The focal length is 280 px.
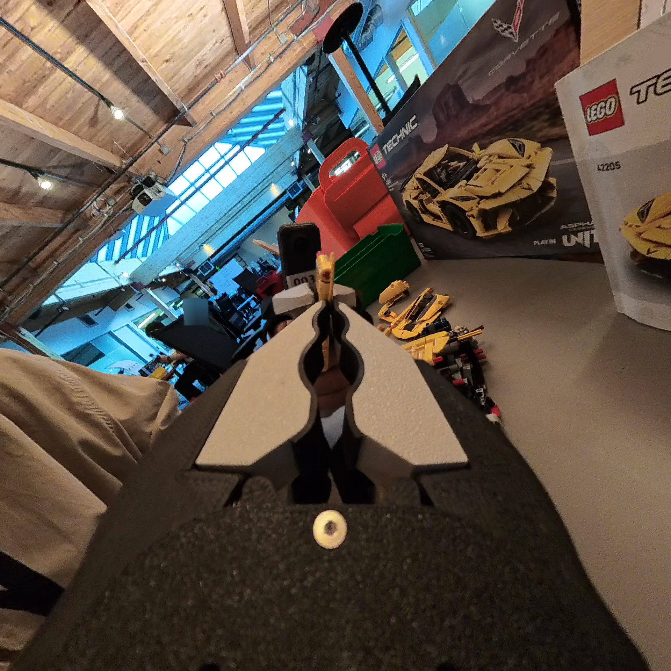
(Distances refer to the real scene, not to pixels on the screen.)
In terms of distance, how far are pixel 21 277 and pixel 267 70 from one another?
197.51 inches

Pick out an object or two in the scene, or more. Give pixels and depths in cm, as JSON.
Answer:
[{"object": "booklet", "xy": [624, 181], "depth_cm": 17.9}, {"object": "green bin", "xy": [377, 259], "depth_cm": 62.0}, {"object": "red container", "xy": [348, 203], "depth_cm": 77.7}, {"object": "beige sleeve", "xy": [72, 417], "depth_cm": 35.3}]

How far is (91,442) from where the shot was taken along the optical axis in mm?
346

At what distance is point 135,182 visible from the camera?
442.7 cm

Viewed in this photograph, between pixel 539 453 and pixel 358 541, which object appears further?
pixel 539 453

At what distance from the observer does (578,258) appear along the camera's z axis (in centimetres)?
33.3

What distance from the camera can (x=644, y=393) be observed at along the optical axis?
191 mm

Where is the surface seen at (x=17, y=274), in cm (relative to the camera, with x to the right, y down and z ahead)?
(-471.3, -90.9, 417.4)

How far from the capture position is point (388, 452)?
6.6cm

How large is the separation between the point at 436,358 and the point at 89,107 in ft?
16.209

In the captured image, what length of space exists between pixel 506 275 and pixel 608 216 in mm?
204

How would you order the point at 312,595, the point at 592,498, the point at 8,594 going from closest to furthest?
the point at 312,595 < the point at 592,498 < the point at 8,594

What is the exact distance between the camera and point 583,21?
8.17 inches

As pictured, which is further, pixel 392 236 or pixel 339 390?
pixel 392 236

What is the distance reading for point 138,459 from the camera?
15.34 inches

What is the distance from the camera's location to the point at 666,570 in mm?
133

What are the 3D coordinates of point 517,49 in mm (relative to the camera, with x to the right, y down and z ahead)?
(164, -258, 253)

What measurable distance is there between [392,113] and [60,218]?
5.140 metres
